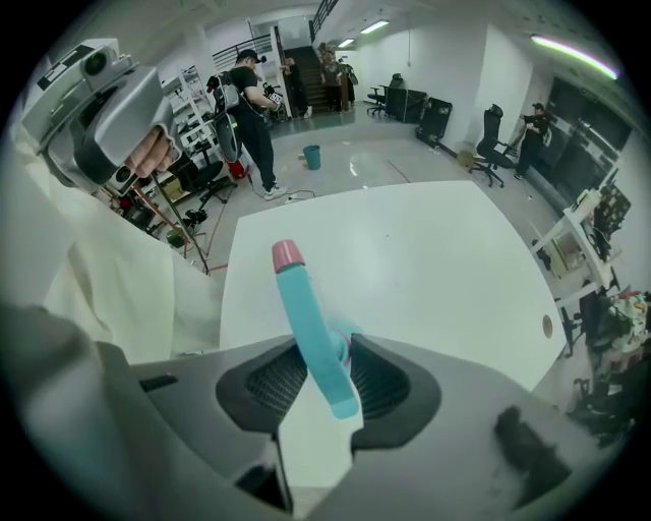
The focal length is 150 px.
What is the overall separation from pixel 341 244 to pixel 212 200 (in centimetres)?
261.6

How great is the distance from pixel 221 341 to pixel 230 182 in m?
2.735

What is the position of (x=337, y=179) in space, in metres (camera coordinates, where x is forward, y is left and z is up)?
(1.801, -0.097, 1.031)

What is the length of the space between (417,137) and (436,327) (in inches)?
153.39

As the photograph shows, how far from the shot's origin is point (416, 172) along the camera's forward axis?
1765mm

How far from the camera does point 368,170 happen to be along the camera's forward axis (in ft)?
6.084

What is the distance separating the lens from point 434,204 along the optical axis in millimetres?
359

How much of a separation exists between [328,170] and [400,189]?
1.884 m

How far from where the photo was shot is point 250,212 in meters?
1.669

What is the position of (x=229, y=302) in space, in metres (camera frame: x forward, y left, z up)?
(0.276, 0.205, -0.085)

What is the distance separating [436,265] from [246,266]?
40.4 centimetres

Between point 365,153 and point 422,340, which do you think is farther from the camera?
point 365,153

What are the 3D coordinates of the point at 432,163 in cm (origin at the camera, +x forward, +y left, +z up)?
(189.1, -161.7, 153.5)

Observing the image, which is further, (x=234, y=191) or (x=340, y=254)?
(x=234, y=191)

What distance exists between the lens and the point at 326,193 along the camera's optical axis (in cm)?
167.0

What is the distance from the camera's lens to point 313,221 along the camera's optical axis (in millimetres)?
362

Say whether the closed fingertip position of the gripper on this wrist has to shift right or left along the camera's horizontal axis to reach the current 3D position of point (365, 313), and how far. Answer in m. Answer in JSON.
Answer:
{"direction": "right", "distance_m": 0.069}

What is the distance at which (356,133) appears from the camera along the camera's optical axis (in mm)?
2453

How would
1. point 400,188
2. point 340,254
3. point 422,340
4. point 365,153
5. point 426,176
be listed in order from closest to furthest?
point 422,340, point 340,254, point 400,188, point 426,176, point 365,153

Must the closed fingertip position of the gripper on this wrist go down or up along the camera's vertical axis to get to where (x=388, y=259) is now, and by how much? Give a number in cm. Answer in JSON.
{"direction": "up", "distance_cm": 5.5}

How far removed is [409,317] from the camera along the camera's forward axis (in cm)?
23.7

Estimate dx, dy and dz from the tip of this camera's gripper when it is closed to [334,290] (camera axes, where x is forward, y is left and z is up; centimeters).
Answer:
(16.9, -1.5, 0.0)

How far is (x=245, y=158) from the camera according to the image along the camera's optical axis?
217.7 centimetres

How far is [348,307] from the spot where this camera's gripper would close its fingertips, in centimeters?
15.9

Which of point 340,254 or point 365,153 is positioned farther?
point 365,153

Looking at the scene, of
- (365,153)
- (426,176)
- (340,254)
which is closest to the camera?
(340,254)

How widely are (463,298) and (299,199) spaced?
1732 millimetres
